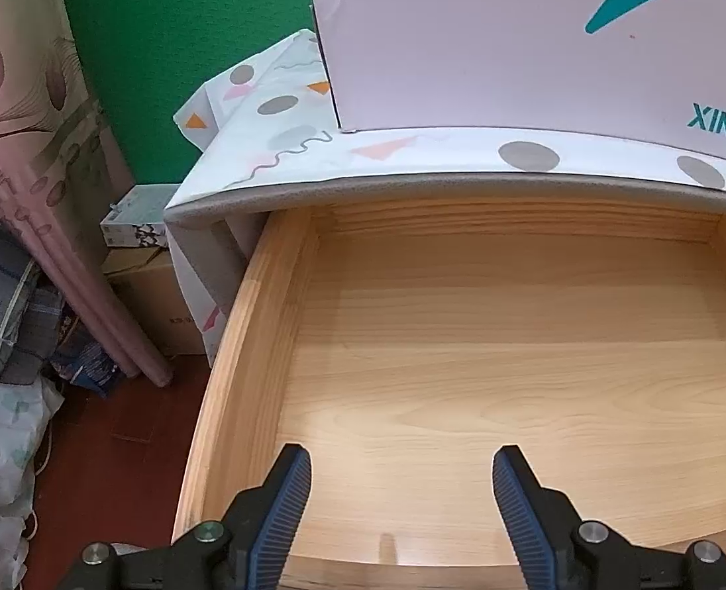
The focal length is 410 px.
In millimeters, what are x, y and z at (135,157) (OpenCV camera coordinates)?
(-413, -256, 628)

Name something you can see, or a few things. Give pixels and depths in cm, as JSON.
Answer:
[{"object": "white XINCCI shoe box", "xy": [552, 38], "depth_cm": 16.2}]

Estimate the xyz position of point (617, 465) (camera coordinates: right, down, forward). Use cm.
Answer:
(16.0, 10.5, 20.5)

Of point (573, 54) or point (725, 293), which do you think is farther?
point (725, 293)

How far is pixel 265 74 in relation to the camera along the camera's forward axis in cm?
34.5

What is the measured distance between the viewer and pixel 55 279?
19.88 inches

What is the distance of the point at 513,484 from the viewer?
8.7 cm

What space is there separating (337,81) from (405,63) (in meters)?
0.039

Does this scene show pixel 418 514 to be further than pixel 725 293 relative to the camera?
No

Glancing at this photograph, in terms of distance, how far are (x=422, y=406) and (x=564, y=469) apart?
4.02 inches

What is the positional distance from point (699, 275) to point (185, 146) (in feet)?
2.414

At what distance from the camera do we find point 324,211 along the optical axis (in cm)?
35.4

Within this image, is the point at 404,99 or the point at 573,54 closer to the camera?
the point at 573,54

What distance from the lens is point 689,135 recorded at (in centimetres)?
17.3

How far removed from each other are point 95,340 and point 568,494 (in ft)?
2.604

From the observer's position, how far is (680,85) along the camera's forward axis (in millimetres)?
154

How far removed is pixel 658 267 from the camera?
29.8cm

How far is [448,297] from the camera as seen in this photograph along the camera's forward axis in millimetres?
315
